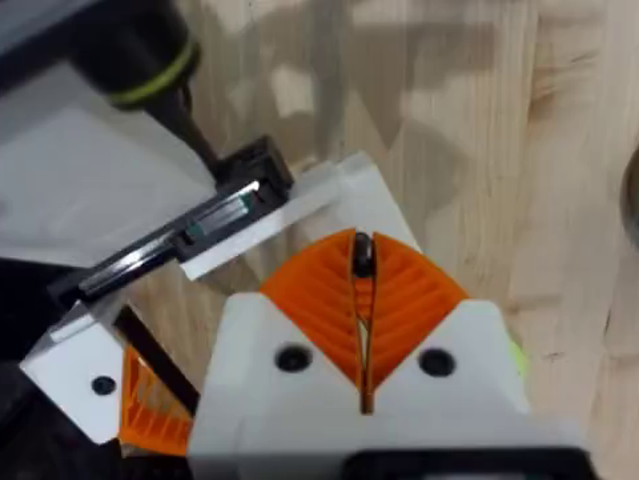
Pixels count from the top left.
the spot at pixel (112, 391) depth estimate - 9 in.
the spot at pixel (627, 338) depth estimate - 16 in.
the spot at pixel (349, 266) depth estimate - 7 in.
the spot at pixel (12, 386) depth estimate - 65 in.
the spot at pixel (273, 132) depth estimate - 14 in.
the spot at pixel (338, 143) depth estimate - 14 in.
